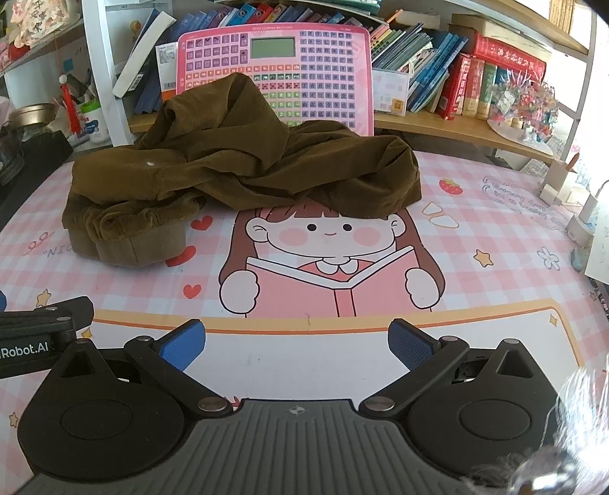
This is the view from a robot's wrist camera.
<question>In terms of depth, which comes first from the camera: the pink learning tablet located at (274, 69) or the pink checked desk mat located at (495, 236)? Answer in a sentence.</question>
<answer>Comparing how far the pink learning tablet located at (274, 69) and the pink checked desk mat located at (495, 236) are from the camera, the nearer is the pink checked desk mat.</answer>
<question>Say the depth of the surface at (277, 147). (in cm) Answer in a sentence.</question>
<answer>Measured from the camera, the surface at (277, 147) is 29.3 cm away.</answer>
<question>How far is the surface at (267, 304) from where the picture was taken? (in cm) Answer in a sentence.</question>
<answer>Measured from the camera, the surface at (267, 304) is 22.8 cm away.</answer>
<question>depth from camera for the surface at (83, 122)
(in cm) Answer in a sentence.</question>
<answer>From the lens, the surface at (83, 122) is about 44.8 cm away.</answer>
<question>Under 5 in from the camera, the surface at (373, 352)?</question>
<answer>no</answer>
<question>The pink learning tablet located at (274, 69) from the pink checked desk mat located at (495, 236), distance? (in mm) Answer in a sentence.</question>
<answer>The direct distance between the pink learning tablet located at (274, 69) and the pink checked desk mat located at (495, 236) works out to 392 mm.</answer>
